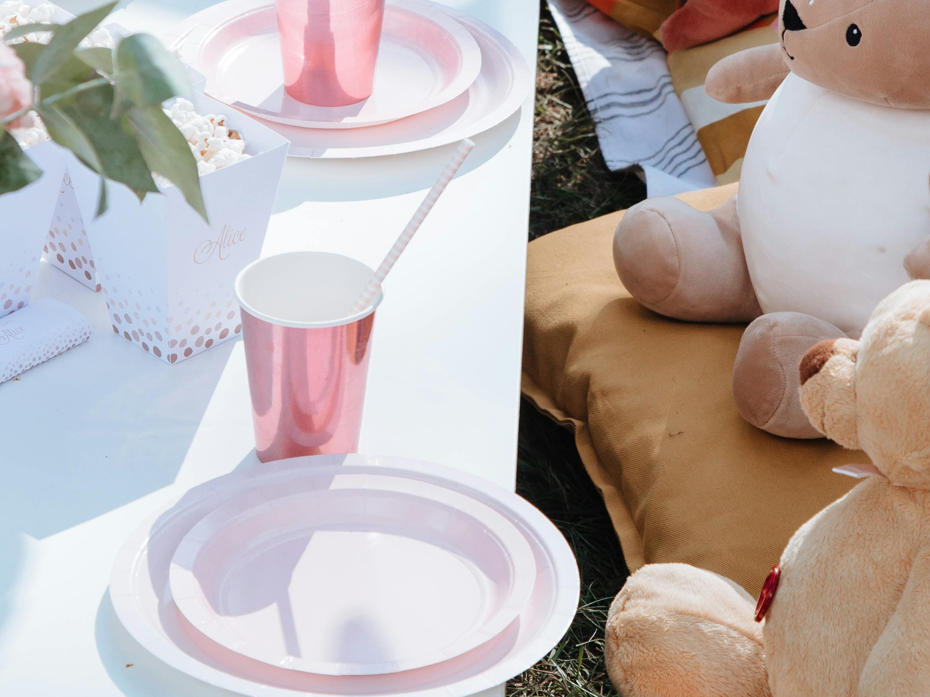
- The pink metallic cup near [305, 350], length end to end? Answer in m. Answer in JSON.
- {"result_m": 0.10}
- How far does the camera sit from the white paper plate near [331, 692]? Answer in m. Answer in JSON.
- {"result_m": 1.12}
